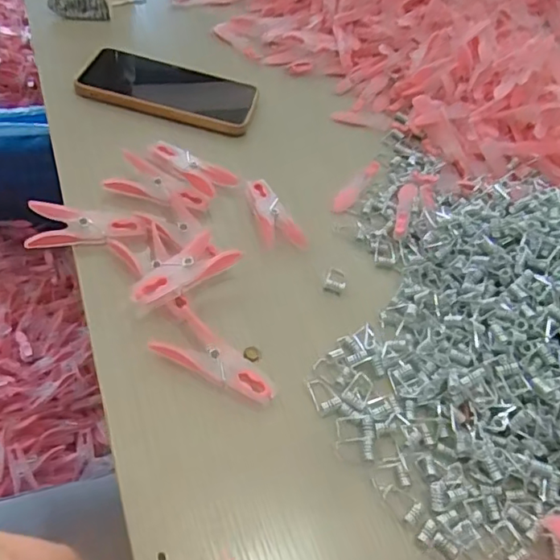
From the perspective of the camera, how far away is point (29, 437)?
2.390ft

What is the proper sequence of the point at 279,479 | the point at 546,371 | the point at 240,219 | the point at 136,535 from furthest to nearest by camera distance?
the point at 240,219, the point at 546,371, the point at 279,479, the point at 136,535

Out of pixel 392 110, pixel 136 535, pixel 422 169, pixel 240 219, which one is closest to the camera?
pixel 136 535

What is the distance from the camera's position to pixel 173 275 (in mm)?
349

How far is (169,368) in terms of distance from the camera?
33.3 cm

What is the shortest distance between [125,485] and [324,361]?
0.462 feet

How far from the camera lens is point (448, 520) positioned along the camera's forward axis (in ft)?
1.000

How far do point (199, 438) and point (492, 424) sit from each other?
6.94 inches

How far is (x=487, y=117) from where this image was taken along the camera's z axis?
0.541 m

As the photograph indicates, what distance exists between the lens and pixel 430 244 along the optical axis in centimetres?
42.3

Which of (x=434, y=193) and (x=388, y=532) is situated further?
(x=434, y=193)

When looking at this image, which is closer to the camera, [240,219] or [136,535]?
[136,535]

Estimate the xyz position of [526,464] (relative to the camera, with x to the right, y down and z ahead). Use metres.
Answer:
(0.146, 0.109, 0.327)

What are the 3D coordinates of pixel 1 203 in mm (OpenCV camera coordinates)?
(-513, -140, 1002)

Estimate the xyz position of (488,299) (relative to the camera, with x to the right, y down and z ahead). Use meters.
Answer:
(0.145, 0.014, 0.382)

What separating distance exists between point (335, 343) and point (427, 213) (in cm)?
14.2

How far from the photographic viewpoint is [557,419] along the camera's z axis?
34.1cm

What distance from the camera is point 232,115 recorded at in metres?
0.508

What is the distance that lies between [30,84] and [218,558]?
3.411 ft

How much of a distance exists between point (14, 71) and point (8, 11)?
7.14 inches

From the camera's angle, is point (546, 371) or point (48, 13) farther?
point (48, 13)

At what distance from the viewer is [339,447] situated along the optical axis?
325 millimetres

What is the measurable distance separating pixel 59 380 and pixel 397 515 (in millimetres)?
601
